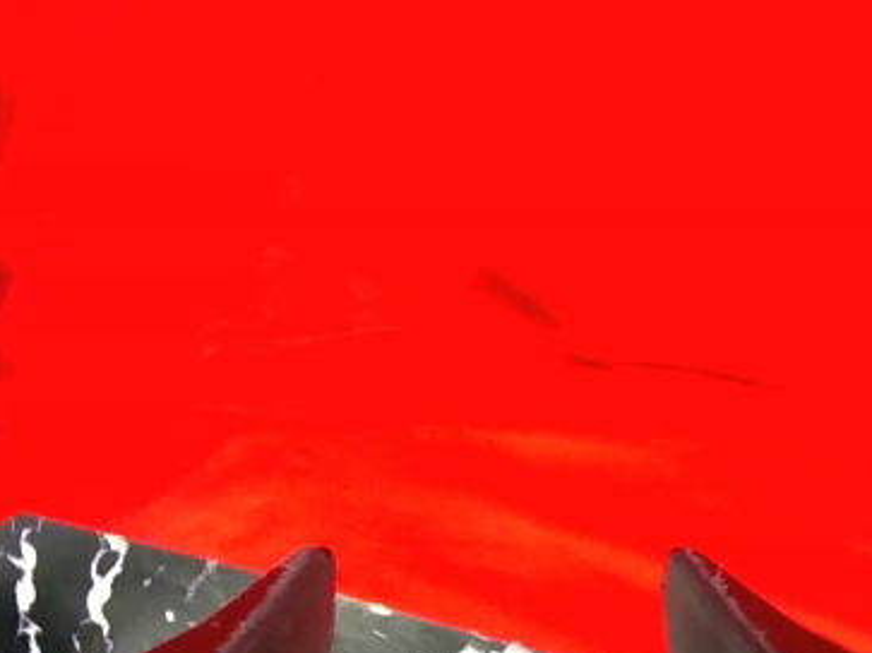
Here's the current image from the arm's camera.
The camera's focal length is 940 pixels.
- the red cloth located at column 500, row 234 along-axis distance ahead of gripper (centimetres): 14.5
